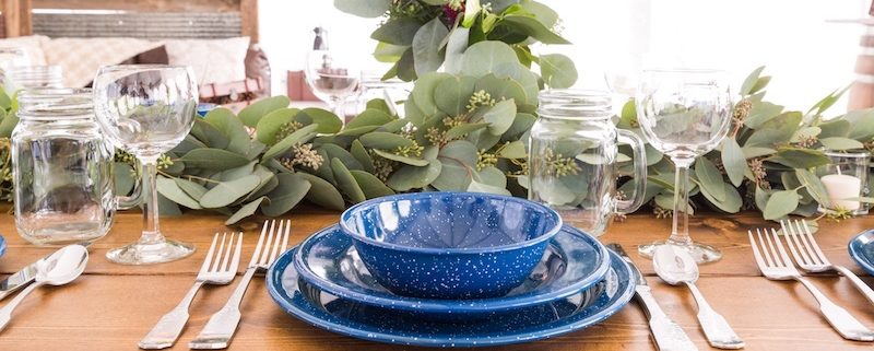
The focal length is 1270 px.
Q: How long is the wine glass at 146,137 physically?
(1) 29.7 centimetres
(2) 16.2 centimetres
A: 2
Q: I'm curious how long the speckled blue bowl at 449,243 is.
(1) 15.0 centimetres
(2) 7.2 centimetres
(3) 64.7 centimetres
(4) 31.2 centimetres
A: 1
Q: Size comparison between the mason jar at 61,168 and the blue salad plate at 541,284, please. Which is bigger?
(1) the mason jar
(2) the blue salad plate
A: 2
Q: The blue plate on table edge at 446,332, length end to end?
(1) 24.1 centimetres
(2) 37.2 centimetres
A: 1
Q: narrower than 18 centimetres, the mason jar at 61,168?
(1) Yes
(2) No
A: 1
